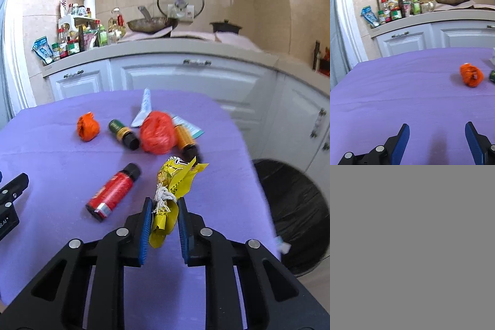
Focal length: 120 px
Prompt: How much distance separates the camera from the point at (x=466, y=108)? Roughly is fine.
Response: Looks like 7 in.

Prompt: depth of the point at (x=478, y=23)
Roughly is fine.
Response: Its depth is about 21 in.

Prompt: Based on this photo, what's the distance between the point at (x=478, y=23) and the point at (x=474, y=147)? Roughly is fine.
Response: It's about 27 in.

